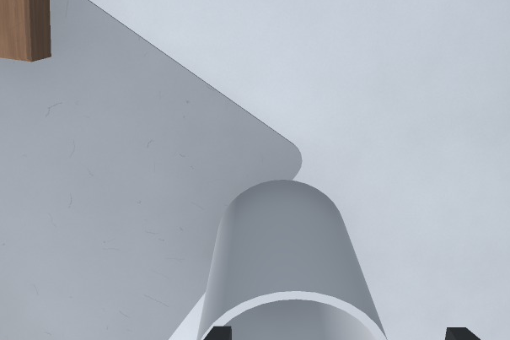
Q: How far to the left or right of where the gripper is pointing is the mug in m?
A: left 0.008 m
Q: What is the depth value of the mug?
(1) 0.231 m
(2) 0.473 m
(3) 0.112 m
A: 1
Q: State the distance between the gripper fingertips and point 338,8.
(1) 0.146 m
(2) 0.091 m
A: 1
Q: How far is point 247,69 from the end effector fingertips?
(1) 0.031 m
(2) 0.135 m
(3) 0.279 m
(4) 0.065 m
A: 2
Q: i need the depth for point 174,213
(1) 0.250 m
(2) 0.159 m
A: 1
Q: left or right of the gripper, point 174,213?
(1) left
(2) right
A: 1
